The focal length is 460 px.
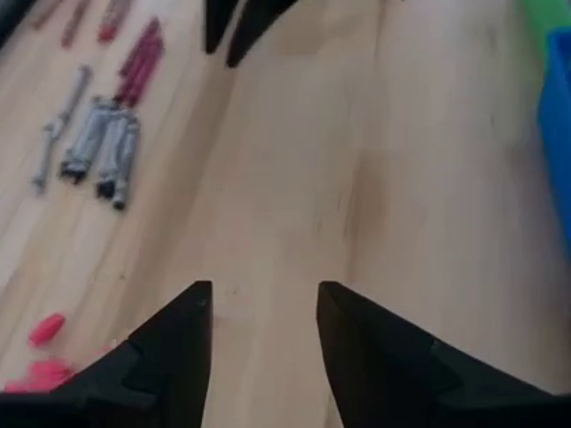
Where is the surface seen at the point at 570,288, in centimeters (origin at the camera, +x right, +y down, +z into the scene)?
(15.7, 4.2, 27.1)

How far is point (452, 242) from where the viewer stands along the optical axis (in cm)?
29.2

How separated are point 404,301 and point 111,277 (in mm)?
188

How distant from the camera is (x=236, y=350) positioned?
263mm

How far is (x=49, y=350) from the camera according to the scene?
27.0cm

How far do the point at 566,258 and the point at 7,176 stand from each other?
0.40 m

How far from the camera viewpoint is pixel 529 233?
29.1cm

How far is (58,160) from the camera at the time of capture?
0.36 metres

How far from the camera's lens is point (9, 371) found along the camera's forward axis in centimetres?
26.4

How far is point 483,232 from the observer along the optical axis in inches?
11.56

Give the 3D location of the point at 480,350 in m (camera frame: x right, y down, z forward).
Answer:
(0.104, 0.073, 0.255)

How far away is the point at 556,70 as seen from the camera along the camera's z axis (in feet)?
0.93

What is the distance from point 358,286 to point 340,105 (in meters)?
0.15

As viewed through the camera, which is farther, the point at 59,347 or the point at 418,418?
the point at 59,347

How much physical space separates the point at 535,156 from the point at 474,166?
39 millimetres

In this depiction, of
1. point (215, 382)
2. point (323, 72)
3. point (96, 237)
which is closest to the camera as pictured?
point (215, 382)

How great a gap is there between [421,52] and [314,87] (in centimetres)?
9.1

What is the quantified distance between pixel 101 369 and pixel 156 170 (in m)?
0.30

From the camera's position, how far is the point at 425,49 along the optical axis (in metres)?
0.39

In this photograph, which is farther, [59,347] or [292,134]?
[292,134]

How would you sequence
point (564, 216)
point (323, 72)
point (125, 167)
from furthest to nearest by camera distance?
point (323, 72)
point (125, 167)
point (564, 216)

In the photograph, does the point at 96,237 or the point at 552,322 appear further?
the point at 96,237

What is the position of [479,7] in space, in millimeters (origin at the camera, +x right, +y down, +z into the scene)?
(162, -175, 409)
